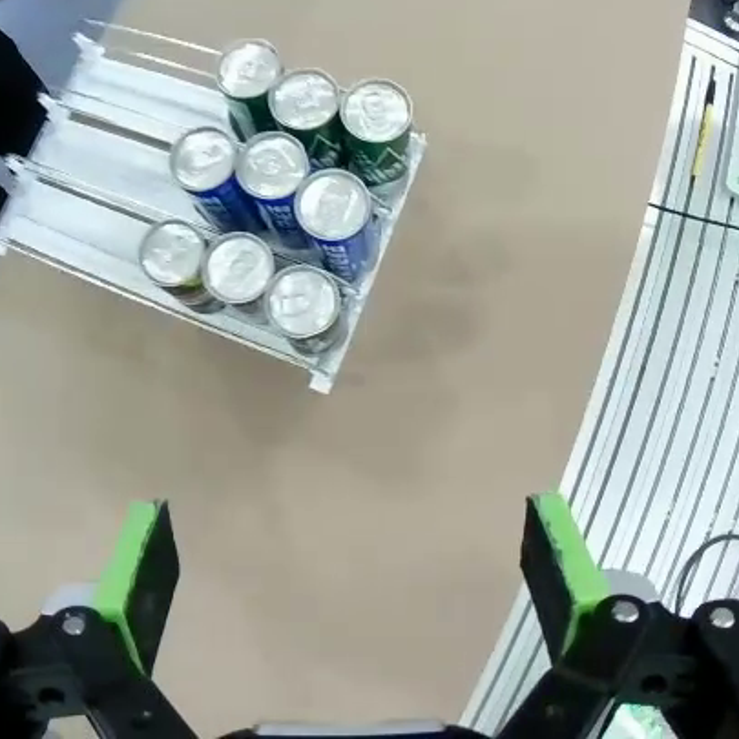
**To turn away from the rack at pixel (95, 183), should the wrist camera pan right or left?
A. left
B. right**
B

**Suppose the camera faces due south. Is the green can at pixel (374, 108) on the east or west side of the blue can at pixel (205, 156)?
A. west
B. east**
A

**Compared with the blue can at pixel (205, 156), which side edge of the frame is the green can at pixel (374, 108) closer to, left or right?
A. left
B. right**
B

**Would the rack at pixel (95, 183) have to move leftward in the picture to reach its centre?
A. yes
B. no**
B

